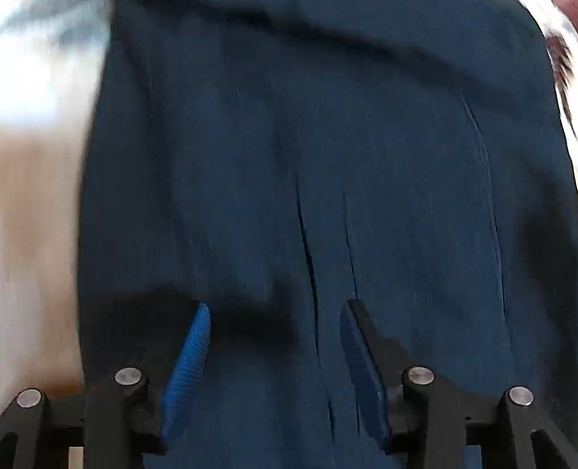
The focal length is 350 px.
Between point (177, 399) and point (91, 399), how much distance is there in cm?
2.2

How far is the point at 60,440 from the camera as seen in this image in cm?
6.1

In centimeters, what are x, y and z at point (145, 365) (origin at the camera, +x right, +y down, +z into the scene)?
(-3.8, 3.5, 8.3)

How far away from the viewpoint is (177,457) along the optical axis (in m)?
0.13

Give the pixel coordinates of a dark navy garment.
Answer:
(320, 119)

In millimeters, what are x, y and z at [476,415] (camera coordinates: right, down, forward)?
(42, 41, 63)

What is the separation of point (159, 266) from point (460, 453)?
0.13m

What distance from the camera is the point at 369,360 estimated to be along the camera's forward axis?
83 mm

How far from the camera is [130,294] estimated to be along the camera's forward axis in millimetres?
140

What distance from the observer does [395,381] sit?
7.4cm

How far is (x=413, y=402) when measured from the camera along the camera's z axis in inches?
2.70

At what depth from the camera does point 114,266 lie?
0.461 feet

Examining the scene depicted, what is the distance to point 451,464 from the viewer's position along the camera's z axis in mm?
49

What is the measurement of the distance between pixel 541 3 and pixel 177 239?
62.9cm
